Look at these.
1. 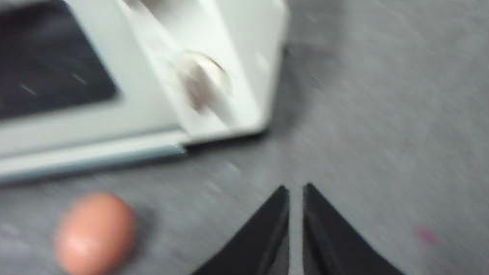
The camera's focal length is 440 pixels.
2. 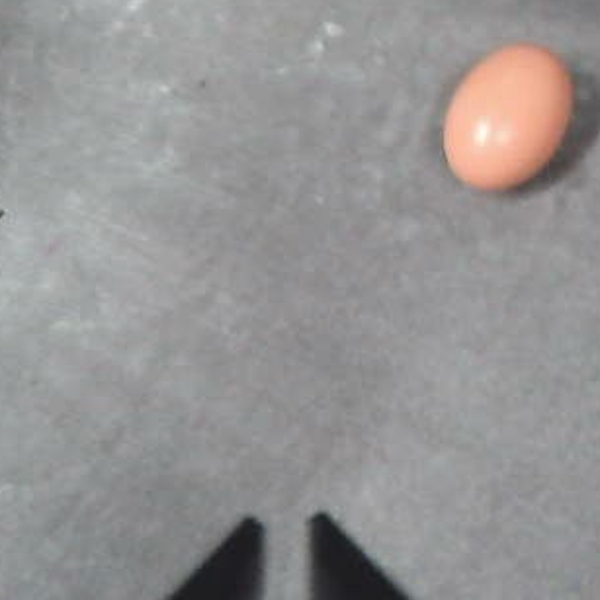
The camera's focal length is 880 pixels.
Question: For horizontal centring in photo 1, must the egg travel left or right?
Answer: right

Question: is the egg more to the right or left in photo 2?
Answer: right

